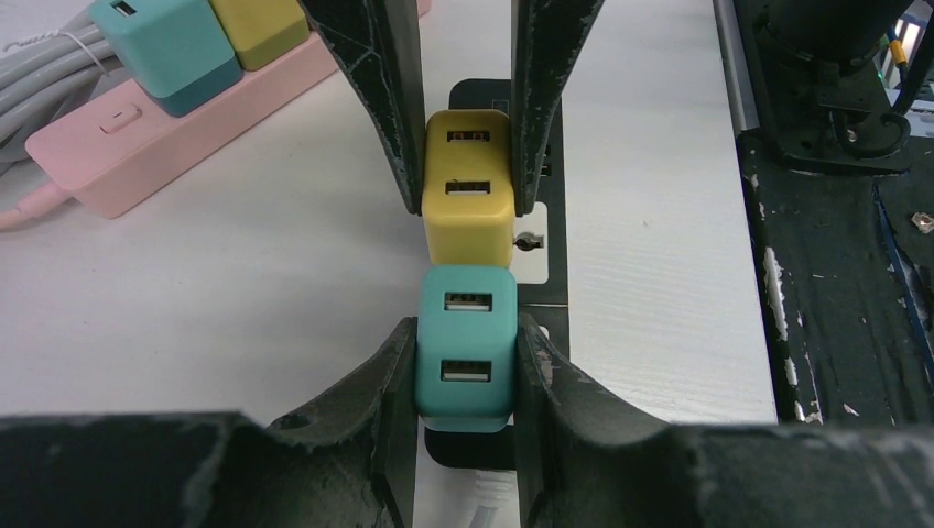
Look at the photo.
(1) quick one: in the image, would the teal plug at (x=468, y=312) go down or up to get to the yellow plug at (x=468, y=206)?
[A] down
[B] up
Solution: [B] up
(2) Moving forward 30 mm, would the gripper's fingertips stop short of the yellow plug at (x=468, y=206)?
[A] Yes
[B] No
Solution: [B] No
